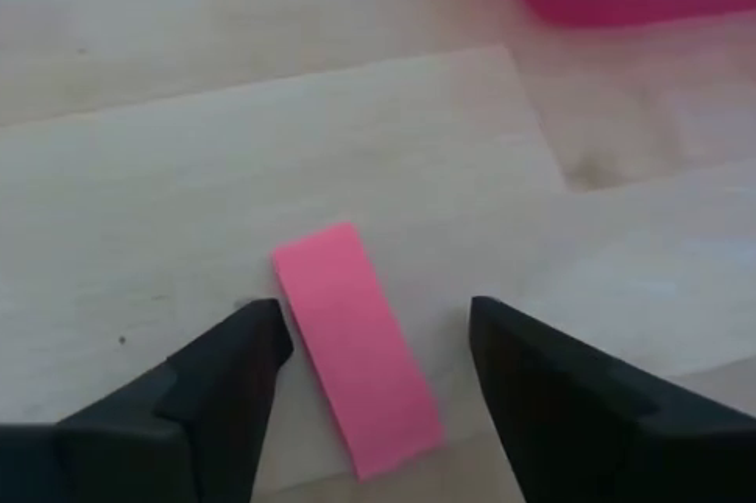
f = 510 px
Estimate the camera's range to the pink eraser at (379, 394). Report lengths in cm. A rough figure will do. 9 centimetres
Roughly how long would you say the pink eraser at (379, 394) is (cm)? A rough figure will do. 4 centimetres
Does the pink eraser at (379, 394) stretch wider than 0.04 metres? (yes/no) no
